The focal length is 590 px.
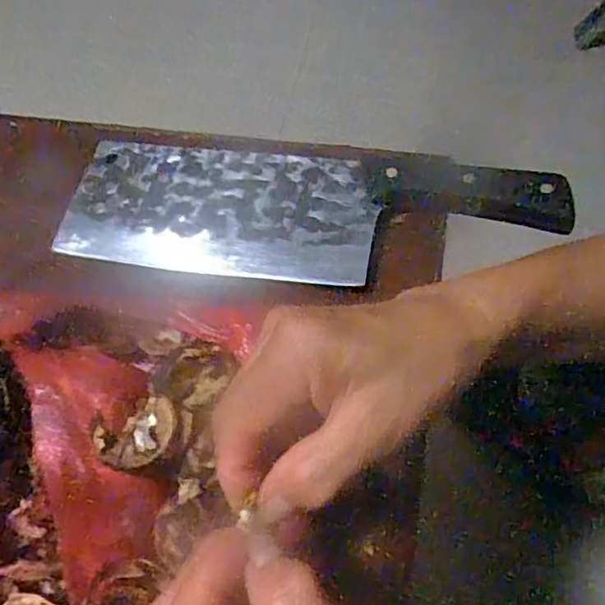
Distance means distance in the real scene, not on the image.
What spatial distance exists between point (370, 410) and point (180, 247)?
19.5 cm

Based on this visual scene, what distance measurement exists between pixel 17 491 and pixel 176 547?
87mm

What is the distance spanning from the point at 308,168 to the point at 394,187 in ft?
0.188

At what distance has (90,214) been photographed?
0.377 metres

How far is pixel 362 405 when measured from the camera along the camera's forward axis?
209 mm

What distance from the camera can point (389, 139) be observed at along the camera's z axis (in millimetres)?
1069

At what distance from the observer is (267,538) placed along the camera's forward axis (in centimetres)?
21.4

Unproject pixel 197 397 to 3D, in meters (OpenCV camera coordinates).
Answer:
(-0.051, 0.046, 0.285)

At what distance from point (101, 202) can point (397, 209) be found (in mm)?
189

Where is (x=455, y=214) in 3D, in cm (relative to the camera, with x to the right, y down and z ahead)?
(9.3, -5.3, 35.7)

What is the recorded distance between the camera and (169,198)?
376 millimetres

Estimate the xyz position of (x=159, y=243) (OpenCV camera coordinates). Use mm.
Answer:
(-88, -36, 364)

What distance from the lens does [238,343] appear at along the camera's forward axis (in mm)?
301

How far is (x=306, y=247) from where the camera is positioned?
34.6cm

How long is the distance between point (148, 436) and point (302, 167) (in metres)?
0.197

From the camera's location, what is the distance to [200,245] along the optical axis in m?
0.359

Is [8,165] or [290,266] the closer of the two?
[290,266]

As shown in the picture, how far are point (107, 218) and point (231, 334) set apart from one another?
0.134m

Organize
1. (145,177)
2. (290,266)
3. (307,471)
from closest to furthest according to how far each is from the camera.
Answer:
(307,471) < (290,266) < (145,177)

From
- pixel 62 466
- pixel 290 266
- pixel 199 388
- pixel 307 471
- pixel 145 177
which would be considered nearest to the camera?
pixel 307 471

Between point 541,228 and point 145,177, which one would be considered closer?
point 541,228

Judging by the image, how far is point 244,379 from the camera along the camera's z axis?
21.1 centimetres

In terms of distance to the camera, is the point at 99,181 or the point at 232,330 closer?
the point at 232,330
